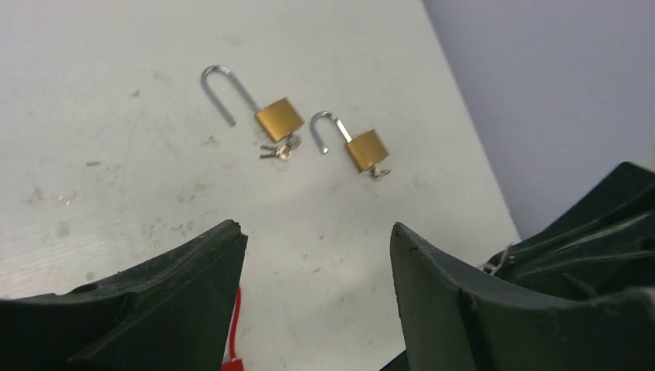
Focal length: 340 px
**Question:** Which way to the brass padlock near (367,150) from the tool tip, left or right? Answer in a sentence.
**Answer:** Relative to my fingers, the brass padlock near (367,150) is on my right.

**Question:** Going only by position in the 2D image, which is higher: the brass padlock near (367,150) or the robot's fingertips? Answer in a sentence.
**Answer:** In the 2D image, the brass padlock near (367,150) appears higher than the robot's fingertips.

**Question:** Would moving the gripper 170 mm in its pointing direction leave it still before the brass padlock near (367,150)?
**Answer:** Yes.

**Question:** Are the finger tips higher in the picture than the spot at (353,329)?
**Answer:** Yes.

